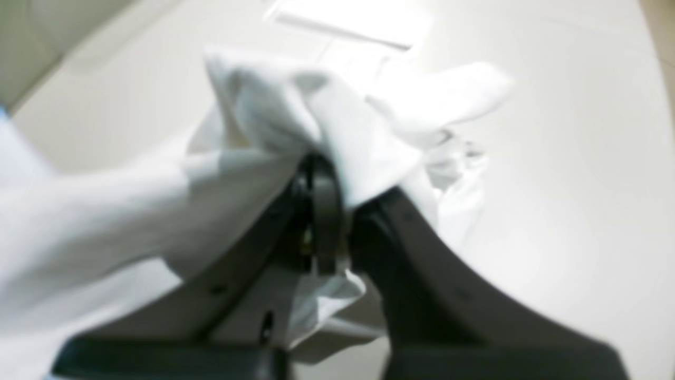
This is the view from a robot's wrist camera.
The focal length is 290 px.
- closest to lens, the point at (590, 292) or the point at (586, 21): the point at (590, 292)
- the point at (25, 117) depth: 35.2cm
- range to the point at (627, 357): 20.6cm
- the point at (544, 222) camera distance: 25.8cm
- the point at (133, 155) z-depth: 31.1cm
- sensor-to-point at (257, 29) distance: 41.7cm
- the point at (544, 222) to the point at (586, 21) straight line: 34.0cm
